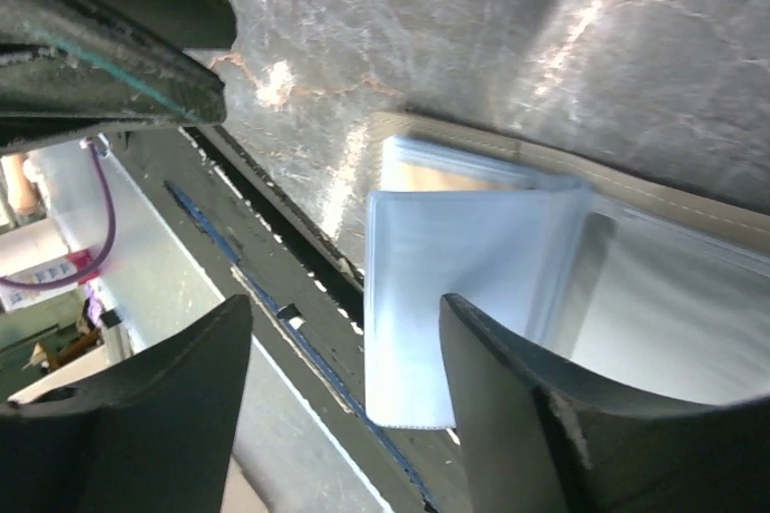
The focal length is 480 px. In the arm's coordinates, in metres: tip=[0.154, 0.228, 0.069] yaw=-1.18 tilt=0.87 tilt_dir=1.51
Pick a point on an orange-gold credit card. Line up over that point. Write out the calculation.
Orange-gold credit card: pixel (438, 178)
Going straight down, the gripper lands at: (365, 291)
Gap right in the picture ≈ -0.004 m
Gap up in the picture ≈ 0.027 m
Picture right, in the arm's axes = (cos(yaw), sin(yaw)) = (cos(-1.18), sin(-1.18)) = (0.381, -0.925)
Picture up, in the arm's axes = (-sin(yaw), cos(yaw)) = (0.925, 0.381)
Move = gap right × picture right + gap up × picture up = -0.004 × (0.381, -0.925) + 0.027 × (0.925, 0.381) = (0.023, 0.014) m
New position = tip + move = (0.154, 0.228) + (0.023, 0.014) = (0.177, 0.242) m
Length of the move = √(0.023² + 0.014²) = 0.027 m
Lined up to begin with (within 0.02 m)? 0.027 ≥ 0.02, so no
